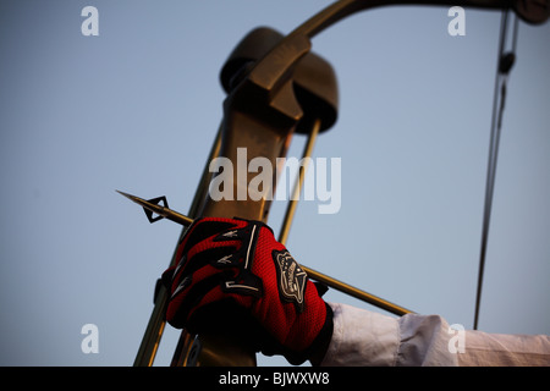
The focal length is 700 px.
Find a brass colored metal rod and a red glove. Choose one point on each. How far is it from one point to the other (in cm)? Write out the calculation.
Brass colored metal rod: at (307, 270), depth ≈ 60.4 cm
Red glove: at (247, 287), depth ≈ 47.5 cm
Offset in the image plane ≈ 4.7 cm
Depth offset = 60.4 − 47.5 = 12.9 cm
Straight-line distance = √(offset in the image plane² + depth offset²) = √(4.7² + 12.9²) = 13.7 cm
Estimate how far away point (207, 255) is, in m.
0.502
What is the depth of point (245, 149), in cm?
68.3
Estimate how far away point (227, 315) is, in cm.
49.6
